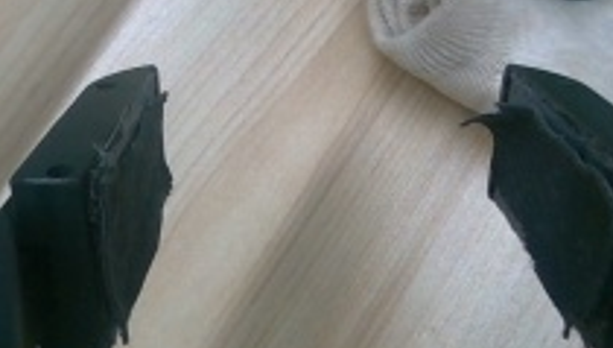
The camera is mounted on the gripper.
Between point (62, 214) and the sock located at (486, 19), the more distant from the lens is the sock located at (486, 19).
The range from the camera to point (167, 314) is 14.9 centimeters.
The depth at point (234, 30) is 15.9 centimeters.
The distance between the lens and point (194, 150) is 15.4 centimeters.
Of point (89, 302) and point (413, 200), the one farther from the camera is point (413, 200).
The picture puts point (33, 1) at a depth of 15.8 centimeters.
